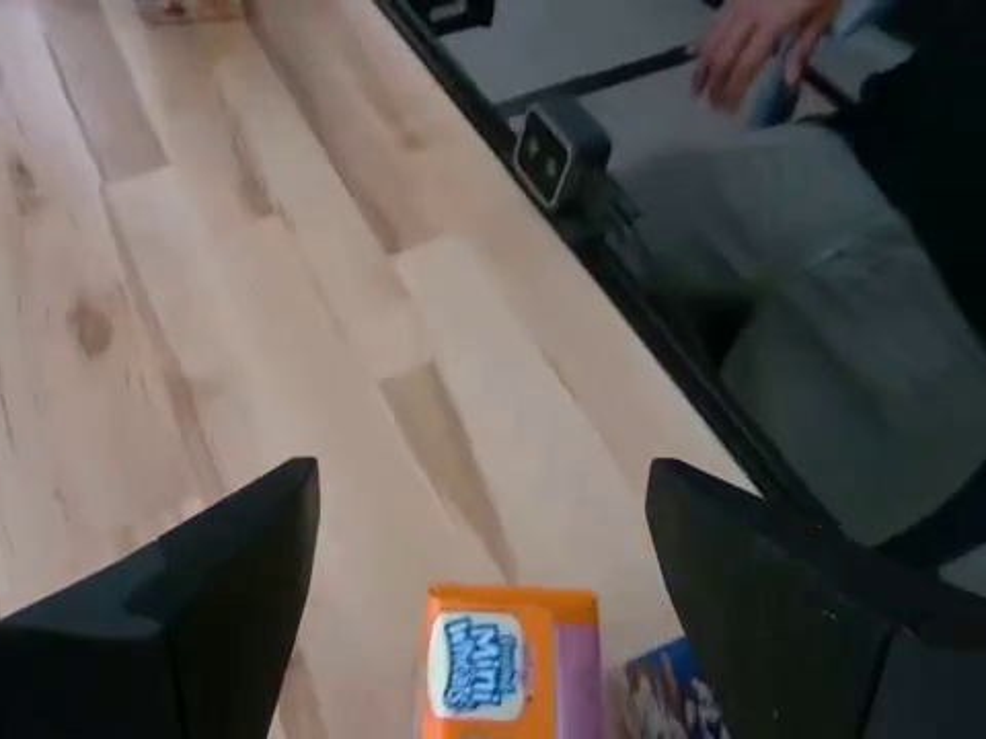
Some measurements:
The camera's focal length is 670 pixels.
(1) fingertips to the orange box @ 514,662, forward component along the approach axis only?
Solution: approximately 23 mm
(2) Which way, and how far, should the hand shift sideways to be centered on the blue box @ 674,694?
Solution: right by 65 mm
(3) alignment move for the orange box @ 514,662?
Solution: right by 9 mm; down by 57 mm
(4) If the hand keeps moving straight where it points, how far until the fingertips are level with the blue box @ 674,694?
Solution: approximately 62 mm
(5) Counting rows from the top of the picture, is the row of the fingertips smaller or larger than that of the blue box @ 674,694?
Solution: smaller
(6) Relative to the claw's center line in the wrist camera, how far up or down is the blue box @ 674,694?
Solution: down by 108 mm
